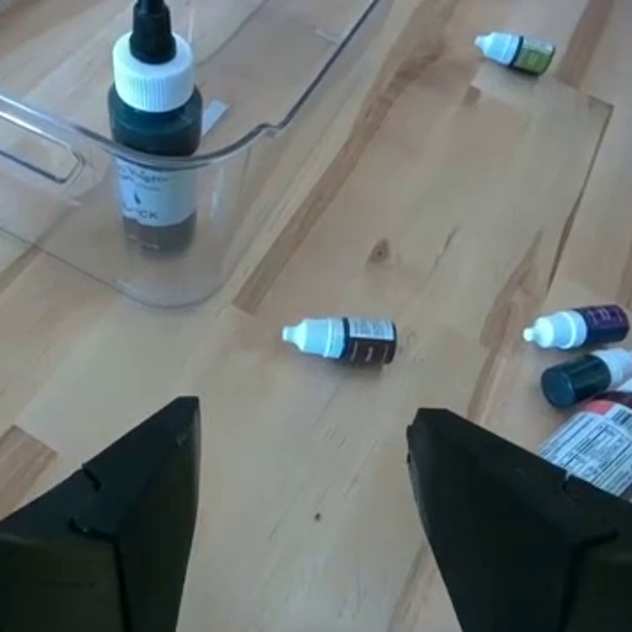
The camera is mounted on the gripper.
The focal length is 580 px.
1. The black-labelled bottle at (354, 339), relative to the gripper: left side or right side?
right
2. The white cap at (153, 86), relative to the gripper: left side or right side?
left
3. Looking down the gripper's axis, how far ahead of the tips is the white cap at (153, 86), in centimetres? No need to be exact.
11
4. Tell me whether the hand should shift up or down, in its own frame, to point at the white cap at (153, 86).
up
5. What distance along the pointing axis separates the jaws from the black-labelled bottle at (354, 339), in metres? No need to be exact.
0.13
